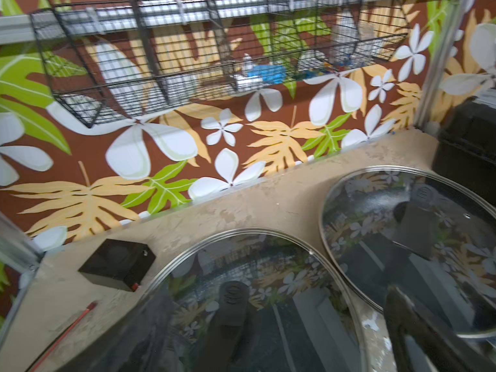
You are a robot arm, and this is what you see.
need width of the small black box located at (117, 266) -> 11.0 centimetres
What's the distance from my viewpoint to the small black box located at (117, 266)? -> 40.0 centimetres
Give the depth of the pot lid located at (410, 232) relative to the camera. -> 25.5 centimetres
